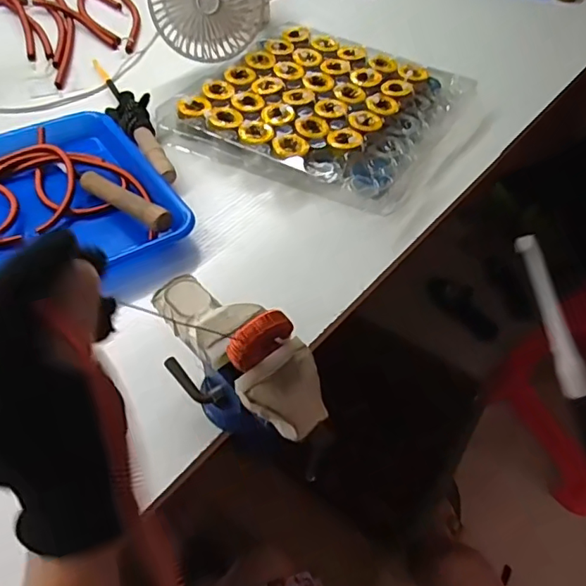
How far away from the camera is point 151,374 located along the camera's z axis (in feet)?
1.29

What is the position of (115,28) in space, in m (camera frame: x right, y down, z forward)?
(-0.272, -0.404, 0.809)

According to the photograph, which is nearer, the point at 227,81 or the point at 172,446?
the point at 172,446

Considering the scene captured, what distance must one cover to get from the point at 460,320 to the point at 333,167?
0.88 meters

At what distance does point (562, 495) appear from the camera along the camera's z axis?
1153 mm

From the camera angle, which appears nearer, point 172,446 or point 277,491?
point 172,446

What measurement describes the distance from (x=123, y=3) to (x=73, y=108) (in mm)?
327

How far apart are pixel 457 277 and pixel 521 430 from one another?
40.0cm

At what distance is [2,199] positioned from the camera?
21.43 inches

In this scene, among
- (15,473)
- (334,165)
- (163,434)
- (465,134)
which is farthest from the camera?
(465,134)

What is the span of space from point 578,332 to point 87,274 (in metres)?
1.06

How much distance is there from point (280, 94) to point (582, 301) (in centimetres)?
71.2

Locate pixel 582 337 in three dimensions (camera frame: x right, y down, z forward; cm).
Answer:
(57.5, 8.9, 105.4)

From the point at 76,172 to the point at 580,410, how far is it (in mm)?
525

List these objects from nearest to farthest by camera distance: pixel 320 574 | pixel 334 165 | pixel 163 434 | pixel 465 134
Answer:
pixel 163 434, pixel 334 165, pixel 465 134, pixel 320 574

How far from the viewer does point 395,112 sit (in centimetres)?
63.9

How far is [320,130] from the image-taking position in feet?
1.98

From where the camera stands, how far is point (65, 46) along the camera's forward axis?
770 millimetres

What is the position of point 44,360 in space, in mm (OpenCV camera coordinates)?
(-100, 27, 212)

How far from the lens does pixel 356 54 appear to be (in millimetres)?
714

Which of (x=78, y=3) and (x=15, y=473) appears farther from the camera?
(x=78, y=3)

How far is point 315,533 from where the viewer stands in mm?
858

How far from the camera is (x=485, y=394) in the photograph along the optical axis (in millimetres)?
1272
